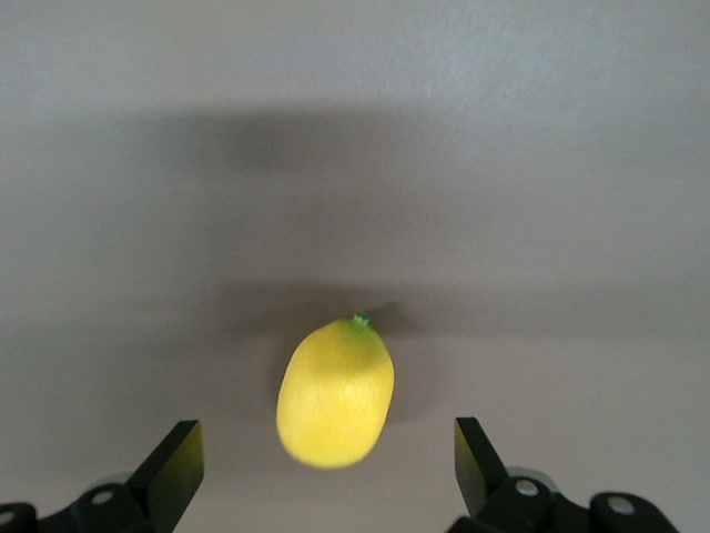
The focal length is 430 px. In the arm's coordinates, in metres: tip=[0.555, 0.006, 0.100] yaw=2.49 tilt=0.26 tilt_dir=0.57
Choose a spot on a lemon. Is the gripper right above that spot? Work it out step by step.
Lemon: at (338, 378)
Going straight down, the gripper lands at: (349, 325)
Offset right in the image ≈ -0.004 m
Offset up in the image ≈ -0.018 m
Image right, in the arm's axes = (cos(yaw), sin(yaw)) = (cos(2.49), sin(2.49)) = (-0.795, 0.606)
Image up, in the arm's axes = (-sin(yaw), cos(yaw)) = (-0.606, -0.795)
Move = offset right × image right + offset up × image up = -0.004 × (-0.795, 0.606) + (-0.018) × (-0.606, -0.795) = (0.014, 0.012) m
Goal = tip + move = (0.555, 0.006) + (0.014, 0.012) = (0.569, 0.018) m
Length of the move = √(0.014² + 0.012²) = 0.018 m
Lined up (within 0.02 m)? 0.018 < 0.02, so yes
